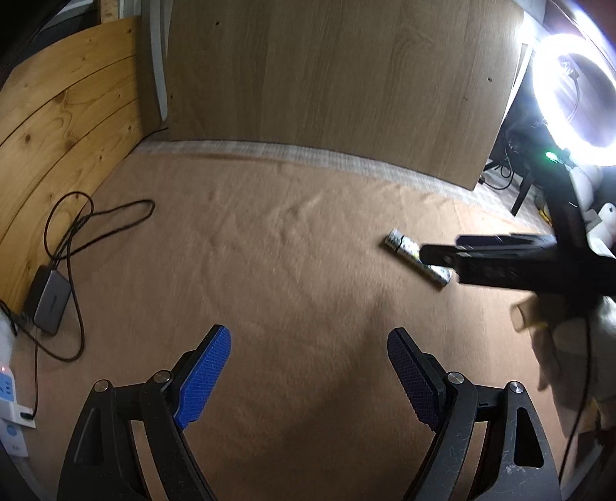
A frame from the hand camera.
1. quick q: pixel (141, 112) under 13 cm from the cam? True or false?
false
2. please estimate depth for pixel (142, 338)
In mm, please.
159 mm
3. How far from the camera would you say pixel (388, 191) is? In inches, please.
11.7 in
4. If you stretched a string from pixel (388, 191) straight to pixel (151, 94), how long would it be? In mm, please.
447 mm
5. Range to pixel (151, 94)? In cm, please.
27.5 cm
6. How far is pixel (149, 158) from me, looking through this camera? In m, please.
0.297 m
